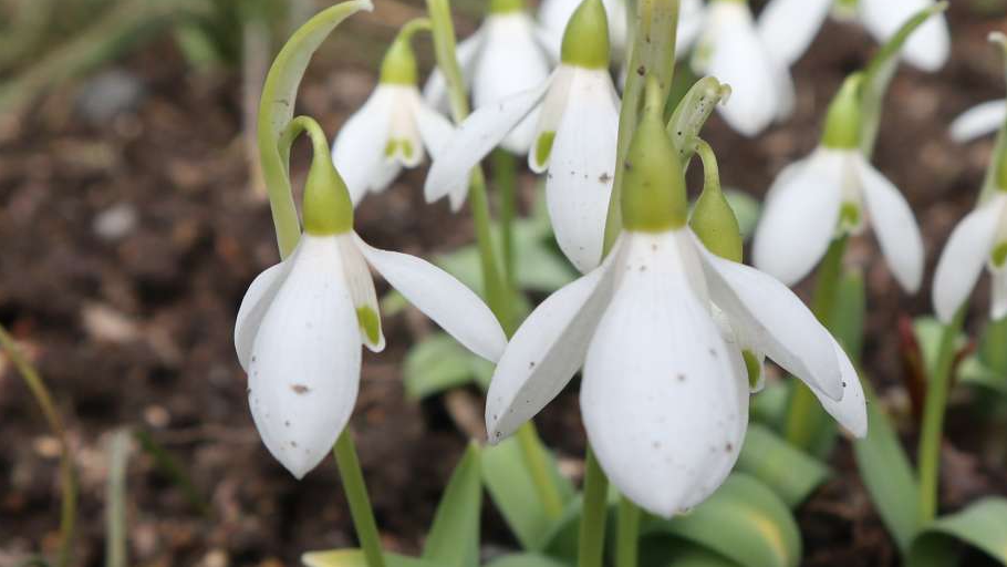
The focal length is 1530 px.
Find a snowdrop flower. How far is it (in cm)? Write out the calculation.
Location: (664, 346)
Edge pixels: (655, 84), (655, 509)
Size in pixels = 509 - 84 = 425 px
True size: about 3.2 cm
Distance from the camera = focal length * true size / size in pixels = 1530 * 3.2 / 425 = 11.5 cm
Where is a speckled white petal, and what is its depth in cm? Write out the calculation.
Location: (660, 381)
Edge pixels: (649, 233), (671, 514)
Size in pixels = sqrt((671 - 649)^2 + (514 - 233)^2) = 282 px
True size: about 2.1 cm
Distance from the camera = focal length * true size / size in pixels = 1530 * 2.1 / 282 = 11.4 cm
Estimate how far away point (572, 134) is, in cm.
14.2
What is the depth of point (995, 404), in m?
0.236
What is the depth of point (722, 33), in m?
0.196
